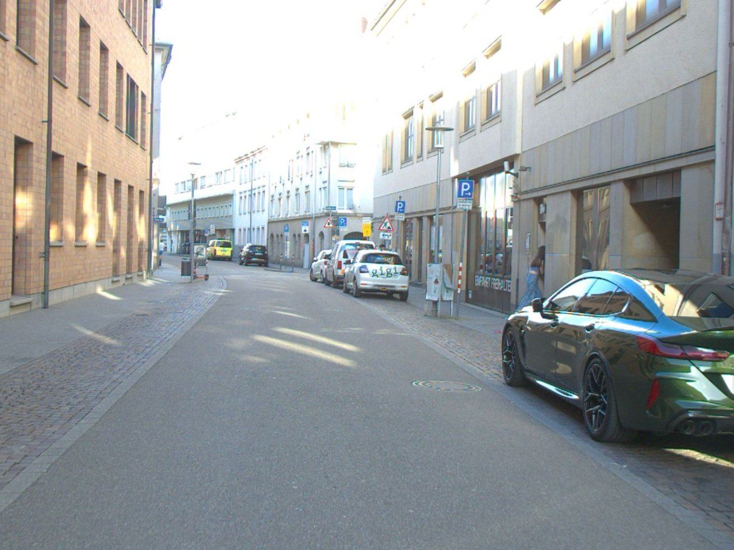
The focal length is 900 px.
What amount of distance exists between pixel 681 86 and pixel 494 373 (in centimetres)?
550

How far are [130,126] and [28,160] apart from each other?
15.1m

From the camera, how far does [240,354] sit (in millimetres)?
11992

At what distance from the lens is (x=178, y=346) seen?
1312cm

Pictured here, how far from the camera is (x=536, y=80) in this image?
21972 mm

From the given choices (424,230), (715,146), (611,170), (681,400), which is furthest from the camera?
(424,230)

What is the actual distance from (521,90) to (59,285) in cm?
1250

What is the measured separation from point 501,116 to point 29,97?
12.5 m

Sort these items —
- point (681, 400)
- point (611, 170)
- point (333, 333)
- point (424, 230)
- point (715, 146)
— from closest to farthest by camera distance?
point (681, 400), point (715, 146), point (333, 333), point (611, 170), point (424, 230)

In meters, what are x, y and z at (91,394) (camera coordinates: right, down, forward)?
(-2.80, 1.16, 9.11)

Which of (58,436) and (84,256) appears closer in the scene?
(58,436)

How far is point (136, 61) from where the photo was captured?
33.8m

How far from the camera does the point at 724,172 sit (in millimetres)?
12194

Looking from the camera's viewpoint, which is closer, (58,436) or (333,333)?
(58,436)

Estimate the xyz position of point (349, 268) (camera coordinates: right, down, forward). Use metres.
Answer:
(-0.58, -0.23, 30.55)

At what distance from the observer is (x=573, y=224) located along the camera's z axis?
18947 mm

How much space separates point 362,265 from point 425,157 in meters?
8.76

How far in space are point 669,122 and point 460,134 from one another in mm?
16205

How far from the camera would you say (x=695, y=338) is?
679cm

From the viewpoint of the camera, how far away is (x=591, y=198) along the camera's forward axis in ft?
62.5

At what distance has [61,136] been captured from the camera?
21655mm

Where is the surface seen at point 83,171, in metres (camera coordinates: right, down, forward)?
(-8.00, -2.79, 25.14)

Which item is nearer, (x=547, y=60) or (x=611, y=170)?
(x=611, y=170)
